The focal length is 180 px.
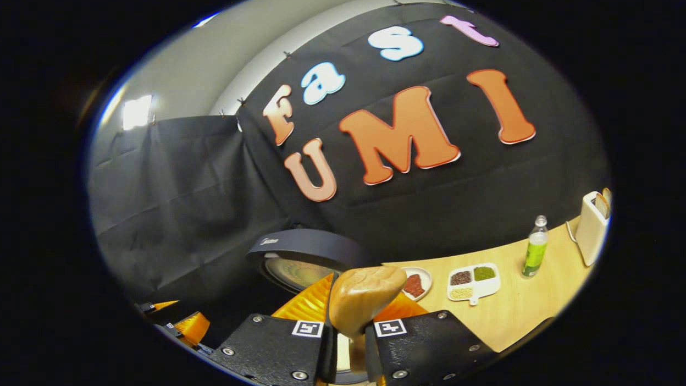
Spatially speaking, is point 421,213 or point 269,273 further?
point 421,213

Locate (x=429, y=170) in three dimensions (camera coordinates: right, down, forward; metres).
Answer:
(0.290, -0.088, 0.537)

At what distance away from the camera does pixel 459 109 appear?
1.331 feet

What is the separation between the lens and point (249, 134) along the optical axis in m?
0.999

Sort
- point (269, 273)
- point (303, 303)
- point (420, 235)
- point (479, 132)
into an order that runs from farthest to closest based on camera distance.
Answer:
point (420, 235)
point (479, 132)
point (269, 273)
point (303, 303)

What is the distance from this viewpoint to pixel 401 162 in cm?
57.7

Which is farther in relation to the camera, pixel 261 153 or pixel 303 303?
pixel 261 153

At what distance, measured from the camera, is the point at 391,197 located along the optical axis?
645mm

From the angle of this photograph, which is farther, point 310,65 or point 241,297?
point 241,297

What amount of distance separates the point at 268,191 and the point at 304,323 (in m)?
1.089

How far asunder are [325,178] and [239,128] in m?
0.861

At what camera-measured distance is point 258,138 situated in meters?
0.949

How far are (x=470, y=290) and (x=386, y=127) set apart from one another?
0.655 metres

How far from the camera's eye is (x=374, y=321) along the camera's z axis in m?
0.071

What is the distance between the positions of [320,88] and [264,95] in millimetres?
442

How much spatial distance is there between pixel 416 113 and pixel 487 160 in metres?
0.295

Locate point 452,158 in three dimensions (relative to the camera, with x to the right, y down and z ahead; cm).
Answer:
(35.2, -13.0, 47.8)

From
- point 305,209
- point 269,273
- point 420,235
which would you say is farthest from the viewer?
point 305,209

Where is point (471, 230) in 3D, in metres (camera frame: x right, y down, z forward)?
(0.472, 0.154, 0.504)

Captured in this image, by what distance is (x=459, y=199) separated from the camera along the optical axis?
50.4 cm

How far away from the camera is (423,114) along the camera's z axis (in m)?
0.477

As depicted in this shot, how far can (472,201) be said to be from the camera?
478 mm

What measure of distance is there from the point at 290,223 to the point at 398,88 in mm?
968
